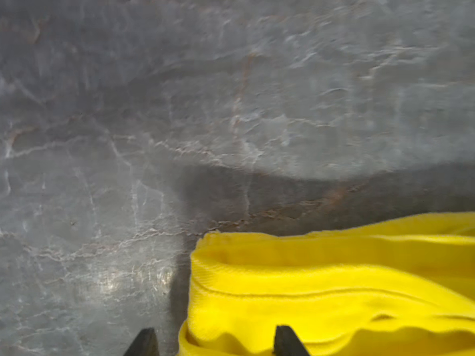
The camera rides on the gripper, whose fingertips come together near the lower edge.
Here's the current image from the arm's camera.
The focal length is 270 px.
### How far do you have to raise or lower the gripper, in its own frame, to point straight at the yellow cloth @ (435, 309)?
The TCP, moving up or down in gripper coordinates to center on the yellow cloth @ (435, 309), needs to go 3.4 cm down.

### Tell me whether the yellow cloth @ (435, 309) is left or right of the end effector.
With respect to the fingers, the yellow cloth @ (435, 309) is located on the right.

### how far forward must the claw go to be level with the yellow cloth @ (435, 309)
Projected onto the approach axis, the distance from the fingertips to the yellow cloth @ (435, 309) comes to 4.4 cm.

